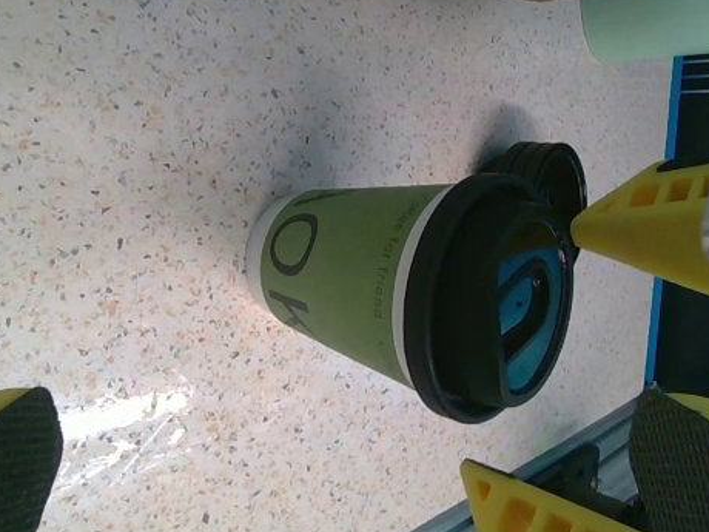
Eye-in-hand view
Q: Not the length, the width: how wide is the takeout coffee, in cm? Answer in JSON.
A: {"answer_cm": 8}
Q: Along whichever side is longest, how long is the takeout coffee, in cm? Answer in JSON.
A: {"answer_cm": 12}
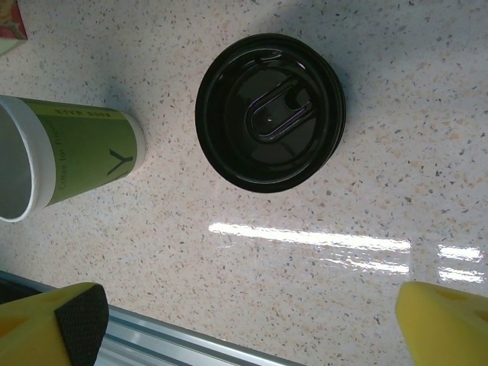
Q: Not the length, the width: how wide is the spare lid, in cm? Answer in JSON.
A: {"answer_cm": 9}
